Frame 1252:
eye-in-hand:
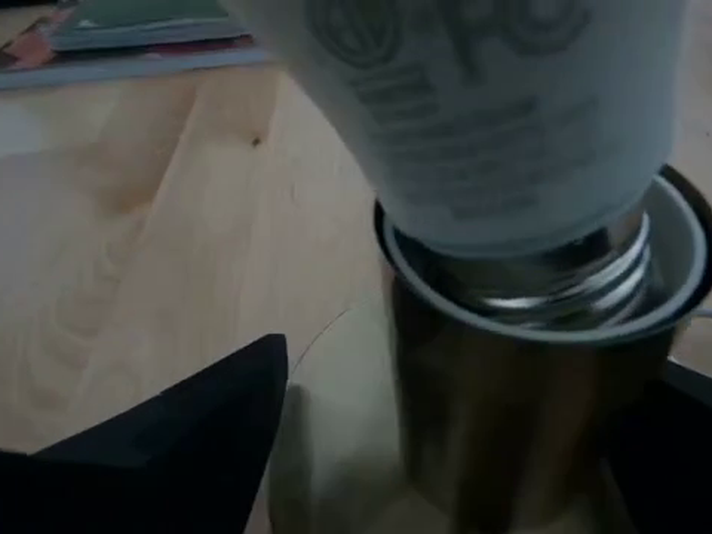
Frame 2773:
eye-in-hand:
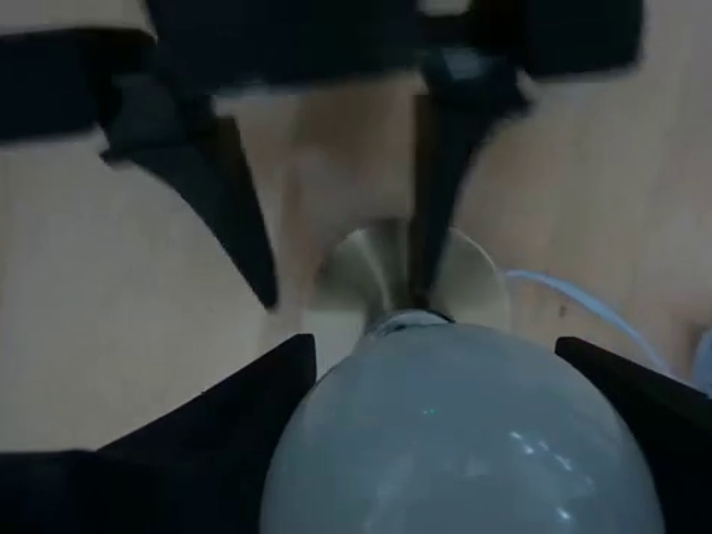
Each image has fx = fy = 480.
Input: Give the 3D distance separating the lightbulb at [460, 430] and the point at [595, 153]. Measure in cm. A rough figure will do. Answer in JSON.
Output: {"answer_cm": 20}
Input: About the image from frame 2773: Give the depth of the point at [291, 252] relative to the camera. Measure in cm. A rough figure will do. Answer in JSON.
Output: {"answer_cm": 24}
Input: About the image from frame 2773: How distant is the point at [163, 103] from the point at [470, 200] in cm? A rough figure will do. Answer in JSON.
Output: {"answer_cm": 14}
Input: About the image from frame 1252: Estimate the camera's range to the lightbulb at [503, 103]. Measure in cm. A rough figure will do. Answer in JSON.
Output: {"answer_cm": 4}
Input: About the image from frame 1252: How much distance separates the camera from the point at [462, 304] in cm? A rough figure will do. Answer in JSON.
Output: {"answer_cm": 6}
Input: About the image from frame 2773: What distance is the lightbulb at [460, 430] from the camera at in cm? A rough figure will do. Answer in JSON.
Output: {"answer_cm": 6}
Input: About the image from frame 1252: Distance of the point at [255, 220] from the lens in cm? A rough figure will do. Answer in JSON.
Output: {"answer_cm": 19}
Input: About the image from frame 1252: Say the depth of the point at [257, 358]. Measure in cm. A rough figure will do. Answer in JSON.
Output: {"answer_cm": 9}
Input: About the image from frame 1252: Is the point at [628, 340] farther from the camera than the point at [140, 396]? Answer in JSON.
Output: {"answer": false}
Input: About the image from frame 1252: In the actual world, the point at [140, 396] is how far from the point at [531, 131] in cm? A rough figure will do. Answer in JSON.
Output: {"answer_cm": 13}
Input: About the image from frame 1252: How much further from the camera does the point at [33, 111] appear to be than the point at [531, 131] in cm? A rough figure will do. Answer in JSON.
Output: {"answer_cm": 22}
